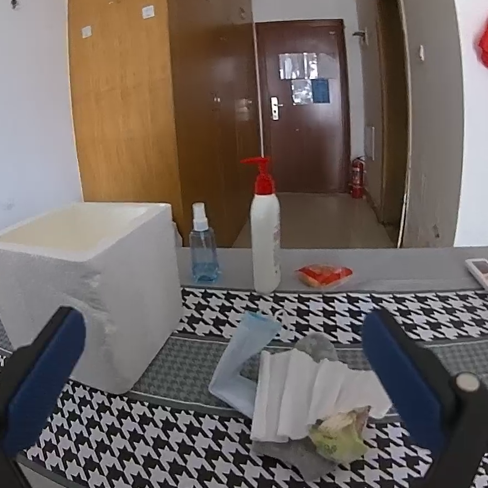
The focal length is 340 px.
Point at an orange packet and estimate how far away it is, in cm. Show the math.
Pixel: (326, 275)
Edge pixels: (297, 276), (350, 276)
Span in the image = 350 − 297 = 53 px
Real span ≈ 8.2 cm
Distance = focal length × real span ÷ span in the image = 340 × 8.2 ÷ 53 = 52.6 cm
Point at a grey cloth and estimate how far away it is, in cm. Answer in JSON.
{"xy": [292, 449], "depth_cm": 22.5}
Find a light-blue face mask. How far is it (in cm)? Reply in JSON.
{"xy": [242, 357], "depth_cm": 30.7}
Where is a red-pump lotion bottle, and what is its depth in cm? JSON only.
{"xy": [266, 240], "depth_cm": 48.0}
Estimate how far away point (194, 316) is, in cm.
45.8
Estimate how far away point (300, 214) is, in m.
3.226
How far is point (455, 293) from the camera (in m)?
0.426
